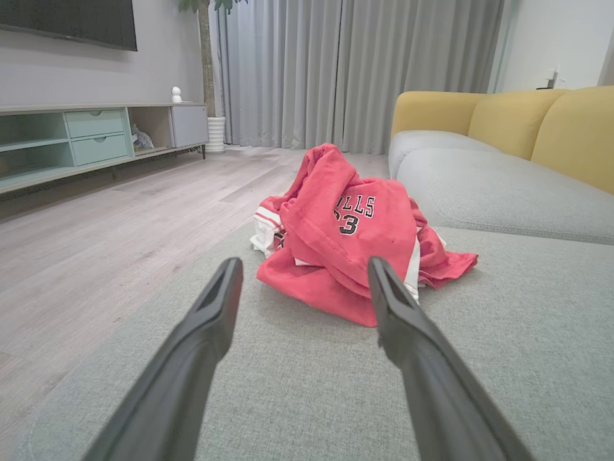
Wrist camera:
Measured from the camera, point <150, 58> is 2.64 meters away.
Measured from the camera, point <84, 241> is 1.28 meters away.
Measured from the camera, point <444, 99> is 2.62 meters away.
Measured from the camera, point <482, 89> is 3.29 meters away.
